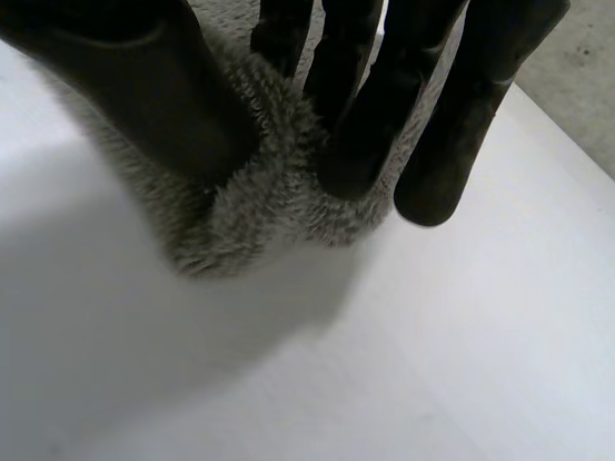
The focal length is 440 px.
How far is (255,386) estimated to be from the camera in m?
0.220

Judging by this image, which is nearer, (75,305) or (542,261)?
(75,305)

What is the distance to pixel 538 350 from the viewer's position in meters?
0.313

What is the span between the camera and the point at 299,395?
0.744 feet

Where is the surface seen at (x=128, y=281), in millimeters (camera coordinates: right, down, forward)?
(-90, 25, 218)

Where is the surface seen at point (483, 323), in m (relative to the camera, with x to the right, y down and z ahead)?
(0.119, 0.063, 0.302)

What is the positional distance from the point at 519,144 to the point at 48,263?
43.5 cm

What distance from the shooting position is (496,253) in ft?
1.125

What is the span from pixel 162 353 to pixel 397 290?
150 mm

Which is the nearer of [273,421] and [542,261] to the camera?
[273,421]

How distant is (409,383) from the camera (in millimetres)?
257

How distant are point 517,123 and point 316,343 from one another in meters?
0.387

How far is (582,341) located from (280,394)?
24.8cm

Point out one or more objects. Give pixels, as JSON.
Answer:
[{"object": "towel", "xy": [260, 199]}]

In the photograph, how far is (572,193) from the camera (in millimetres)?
442

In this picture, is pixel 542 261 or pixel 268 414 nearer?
pixel 268 414

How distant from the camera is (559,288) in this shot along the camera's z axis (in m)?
0.356

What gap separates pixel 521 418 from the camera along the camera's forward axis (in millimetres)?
280
